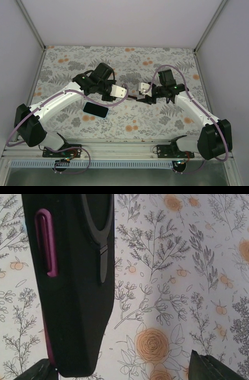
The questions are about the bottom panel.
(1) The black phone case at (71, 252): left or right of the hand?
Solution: left
